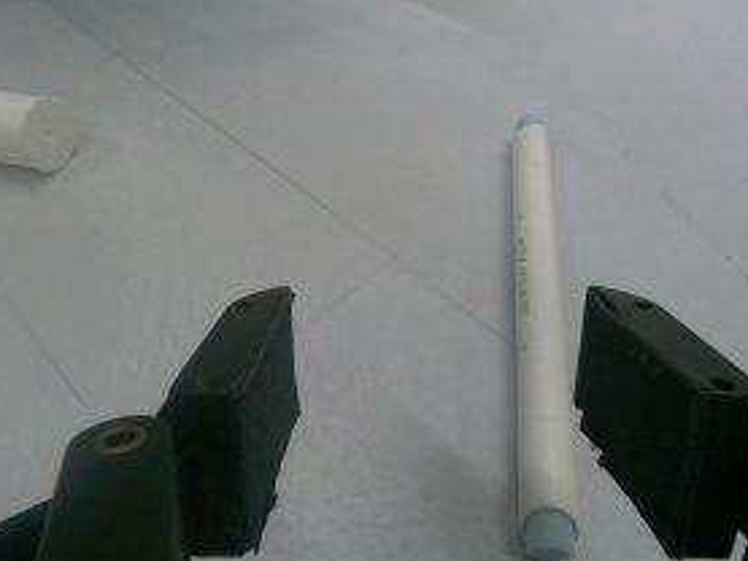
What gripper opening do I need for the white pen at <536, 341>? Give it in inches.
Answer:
0.5 inches
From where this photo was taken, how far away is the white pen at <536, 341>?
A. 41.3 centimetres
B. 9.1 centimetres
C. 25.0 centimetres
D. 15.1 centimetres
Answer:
D.
